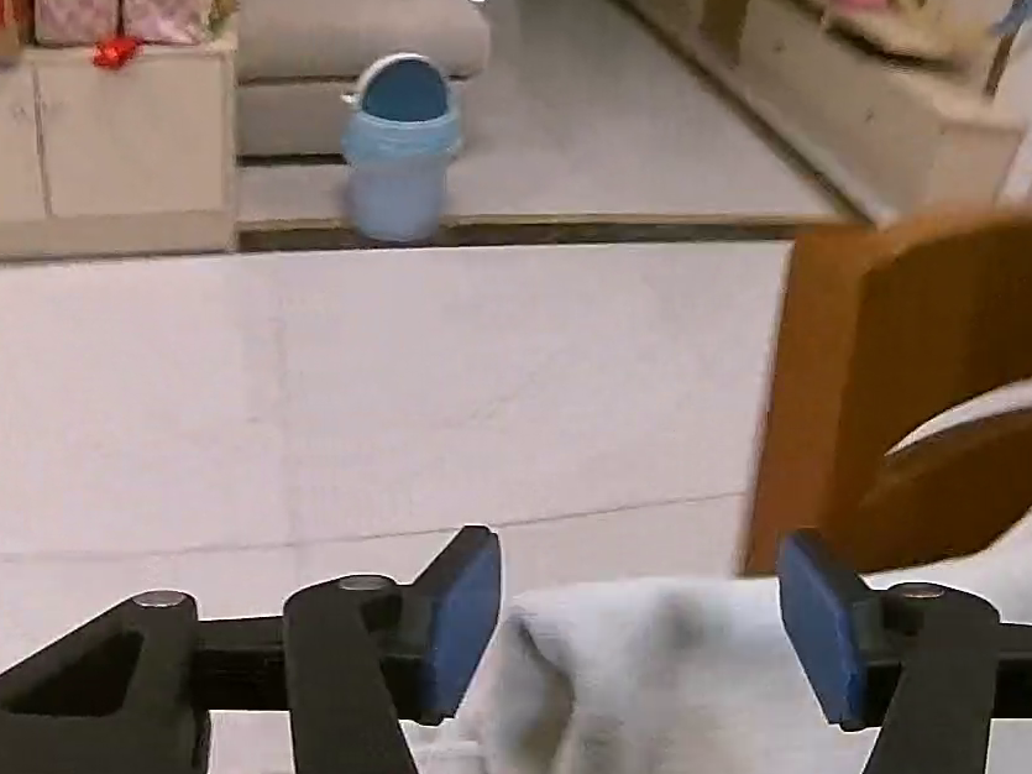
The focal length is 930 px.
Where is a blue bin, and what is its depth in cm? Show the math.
Position in the image: (401, 156)
Edge pixels: (402, 52), (402, 245)
Span in pixels = 245 - 52 = 193 px
Actual span: about 42.0 cm
Distance from the camera = focal length * actual span / span in pixels = 930 * 42.0 / 193 = 202.4 cm
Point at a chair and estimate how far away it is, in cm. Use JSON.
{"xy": [1016, 354], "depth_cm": 43.0}
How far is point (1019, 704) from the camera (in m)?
0.086
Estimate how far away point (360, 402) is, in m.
1.530
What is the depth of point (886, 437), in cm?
36.9
